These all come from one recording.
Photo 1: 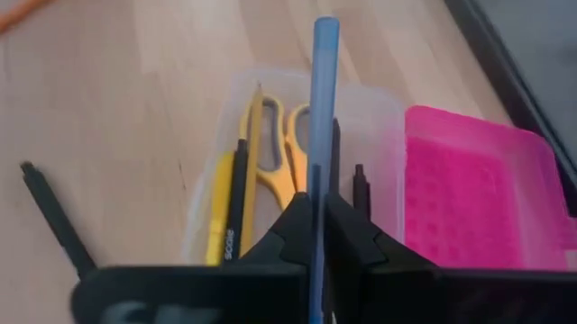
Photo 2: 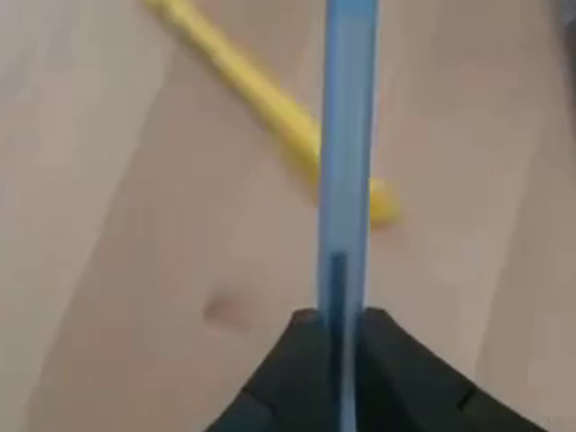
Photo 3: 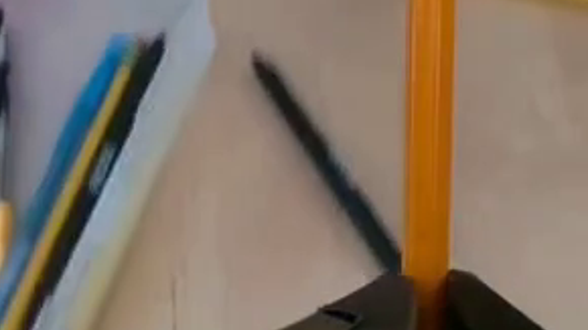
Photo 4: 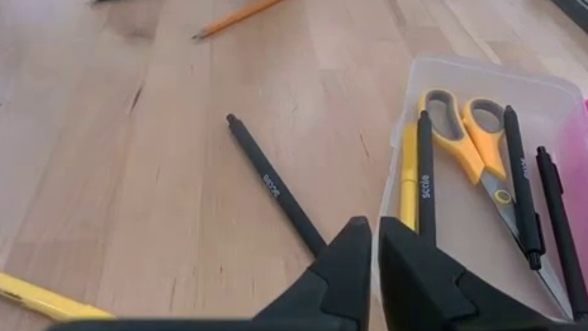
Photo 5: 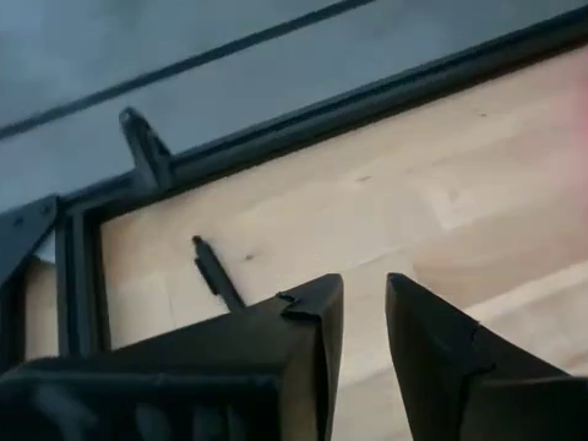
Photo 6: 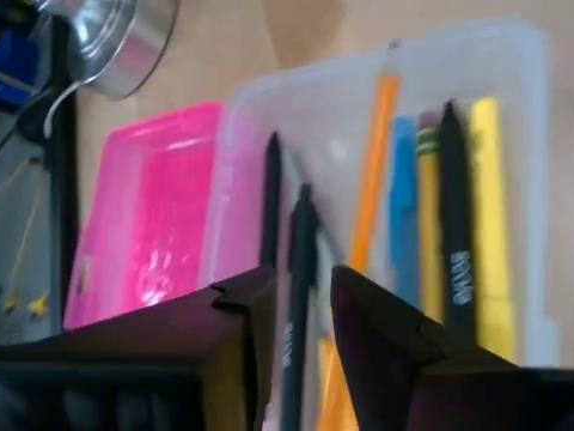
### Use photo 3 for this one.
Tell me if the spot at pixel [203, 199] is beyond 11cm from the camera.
Yes

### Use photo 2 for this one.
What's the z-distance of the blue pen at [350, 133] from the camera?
It's 9.6cm away.

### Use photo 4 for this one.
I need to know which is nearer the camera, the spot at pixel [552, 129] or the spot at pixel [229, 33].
The spot at pixel [552, 129] is nearer.

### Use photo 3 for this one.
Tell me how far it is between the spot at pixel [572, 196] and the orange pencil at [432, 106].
Close to 16.0cm.

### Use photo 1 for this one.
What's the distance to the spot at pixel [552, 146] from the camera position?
Maybe 26.2cm.

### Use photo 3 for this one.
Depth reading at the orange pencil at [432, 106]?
Close to 9.1cm.

